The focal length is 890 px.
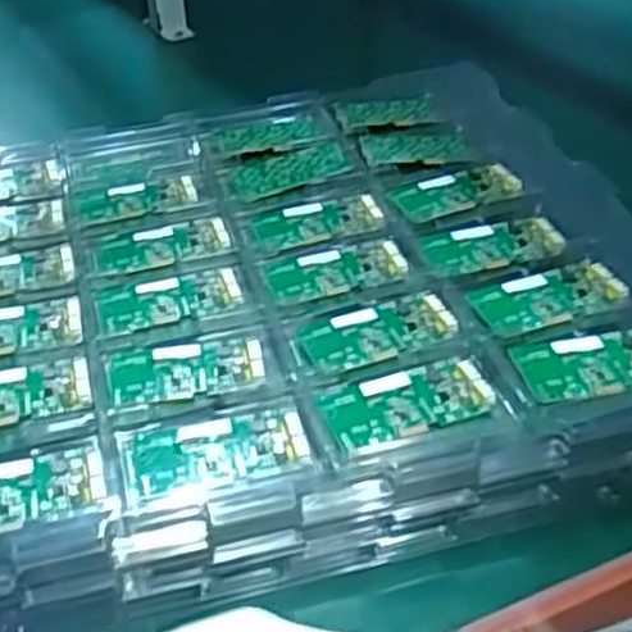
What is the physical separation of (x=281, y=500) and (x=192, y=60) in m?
0.89

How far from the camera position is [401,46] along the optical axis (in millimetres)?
1233

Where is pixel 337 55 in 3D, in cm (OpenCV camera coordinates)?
(3.0, -36.4, 123.9)

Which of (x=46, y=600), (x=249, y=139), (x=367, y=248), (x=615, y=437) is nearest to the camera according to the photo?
(x=46, y=600)

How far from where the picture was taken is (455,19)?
4.021 ft

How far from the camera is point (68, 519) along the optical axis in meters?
0.46

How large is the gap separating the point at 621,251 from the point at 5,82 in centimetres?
80.4

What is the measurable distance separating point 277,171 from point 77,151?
18.6 centimetres

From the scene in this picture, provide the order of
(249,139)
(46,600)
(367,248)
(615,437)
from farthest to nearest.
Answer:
(249,139) > (367,248) > (615,437) > (46,600)

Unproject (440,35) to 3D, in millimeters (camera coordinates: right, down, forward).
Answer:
(169, -385, 1227)

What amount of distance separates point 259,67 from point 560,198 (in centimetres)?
66.8

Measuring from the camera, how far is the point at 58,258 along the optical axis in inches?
25.36

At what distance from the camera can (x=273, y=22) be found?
1.26 metres

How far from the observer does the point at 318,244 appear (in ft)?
2.16

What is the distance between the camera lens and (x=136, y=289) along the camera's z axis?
0.62 metres

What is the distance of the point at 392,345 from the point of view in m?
0.57

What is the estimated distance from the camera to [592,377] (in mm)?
545

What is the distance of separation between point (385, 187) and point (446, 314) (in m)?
0.16

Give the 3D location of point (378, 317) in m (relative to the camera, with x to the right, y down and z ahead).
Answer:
(0.040, 0.000, 0.591)

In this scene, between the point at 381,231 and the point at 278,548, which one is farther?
the point at 381,231

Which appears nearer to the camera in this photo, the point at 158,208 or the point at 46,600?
the point at 46,600

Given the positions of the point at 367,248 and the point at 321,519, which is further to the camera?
the point at 367,248

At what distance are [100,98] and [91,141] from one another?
449 mm
